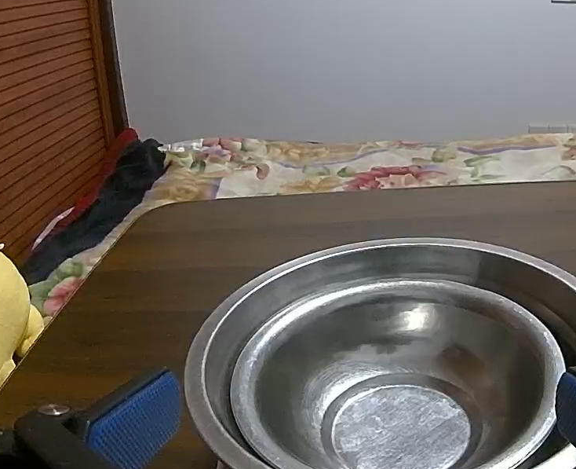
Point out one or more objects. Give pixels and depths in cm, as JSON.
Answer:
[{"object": "floral cover", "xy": [406, 155], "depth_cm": 152.2}, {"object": "small steel bowl", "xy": [397, 401], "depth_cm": 24.9}]

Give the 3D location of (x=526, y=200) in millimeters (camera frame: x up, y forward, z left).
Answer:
(32, 517, -224)

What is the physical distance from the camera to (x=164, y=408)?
13.4 cm

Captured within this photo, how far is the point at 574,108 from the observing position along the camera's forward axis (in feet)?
6.977

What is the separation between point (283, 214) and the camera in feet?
1.806

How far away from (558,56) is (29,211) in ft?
6.459

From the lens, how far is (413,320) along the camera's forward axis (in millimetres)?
268

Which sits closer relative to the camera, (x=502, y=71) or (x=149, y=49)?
(x=502, y=71)

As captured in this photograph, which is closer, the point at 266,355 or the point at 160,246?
the point at 266,355

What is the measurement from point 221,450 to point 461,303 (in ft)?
0.448

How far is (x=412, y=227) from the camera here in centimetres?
49.3

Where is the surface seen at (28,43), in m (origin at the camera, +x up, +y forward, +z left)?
(0.382, 1.064, 0.541)

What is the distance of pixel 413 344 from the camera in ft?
0.869

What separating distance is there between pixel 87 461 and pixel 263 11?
2307 mm

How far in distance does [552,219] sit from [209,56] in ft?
6.707

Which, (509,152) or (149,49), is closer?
(509,152)

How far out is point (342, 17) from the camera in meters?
2.158

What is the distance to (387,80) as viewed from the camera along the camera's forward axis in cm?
222.8
